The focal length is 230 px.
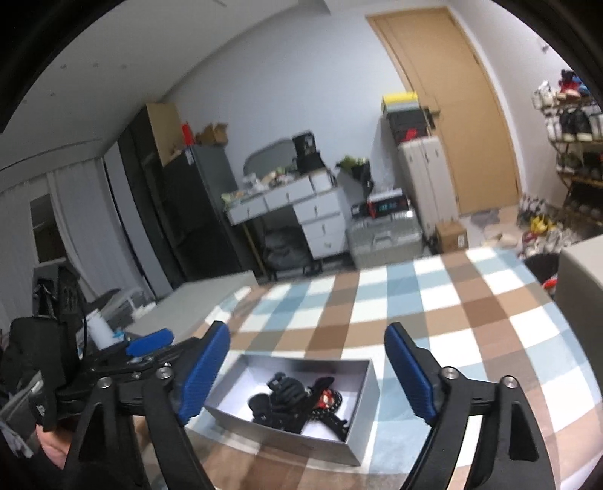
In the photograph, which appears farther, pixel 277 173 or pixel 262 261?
pixel 262 261

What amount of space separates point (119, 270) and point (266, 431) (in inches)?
138.65

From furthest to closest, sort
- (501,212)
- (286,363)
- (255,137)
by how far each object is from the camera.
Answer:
(255,137)
(501,212)
(286,363)

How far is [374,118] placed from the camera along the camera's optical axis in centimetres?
167.1

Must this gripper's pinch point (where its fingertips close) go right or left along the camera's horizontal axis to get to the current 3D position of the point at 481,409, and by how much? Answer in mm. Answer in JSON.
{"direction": "right", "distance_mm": 59}

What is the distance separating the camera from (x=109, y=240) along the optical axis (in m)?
2.402

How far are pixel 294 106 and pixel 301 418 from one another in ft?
7.408

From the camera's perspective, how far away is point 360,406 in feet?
0.547

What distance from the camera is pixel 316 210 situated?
169.5 cm

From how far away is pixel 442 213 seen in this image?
137.8 centimetres

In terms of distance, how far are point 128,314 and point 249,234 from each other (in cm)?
128.6

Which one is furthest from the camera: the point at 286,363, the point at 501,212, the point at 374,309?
the point at 501,212

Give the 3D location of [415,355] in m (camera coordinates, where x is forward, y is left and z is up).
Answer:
(0.080, -0.043, -0.037)

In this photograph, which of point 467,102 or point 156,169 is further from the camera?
point 156,169

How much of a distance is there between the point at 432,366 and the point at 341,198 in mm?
1788

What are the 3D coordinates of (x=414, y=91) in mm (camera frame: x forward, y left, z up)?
(1450, -925, 1475)

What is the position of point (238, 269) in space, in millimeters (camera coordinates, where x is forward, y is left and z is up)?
(2117, 647, -73)

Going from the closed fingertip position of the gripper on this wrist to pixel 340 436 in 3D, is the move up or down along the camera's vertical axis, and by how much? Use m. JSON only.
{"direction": "down", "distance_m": 0.145}

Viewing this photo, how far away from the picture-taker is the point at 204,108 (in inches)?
78.94

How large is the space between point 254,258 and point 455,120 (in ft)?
7.562

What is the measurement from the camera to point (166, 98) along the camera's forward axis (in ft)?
6.615

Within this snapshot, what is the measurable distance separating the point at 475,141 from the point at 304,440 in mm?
2328

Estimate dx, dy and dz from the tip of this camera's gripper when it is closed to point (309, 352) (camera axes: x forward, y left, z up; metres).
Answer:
(0.223, -0.002, -0.108)

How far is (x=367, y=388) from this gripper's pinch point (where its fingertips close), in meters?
0.114

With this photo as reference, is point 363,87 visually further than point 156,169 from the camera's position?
No

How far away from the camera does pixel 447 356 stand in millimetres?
236

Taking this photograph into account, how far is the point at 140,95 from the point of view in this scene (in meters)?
1.595
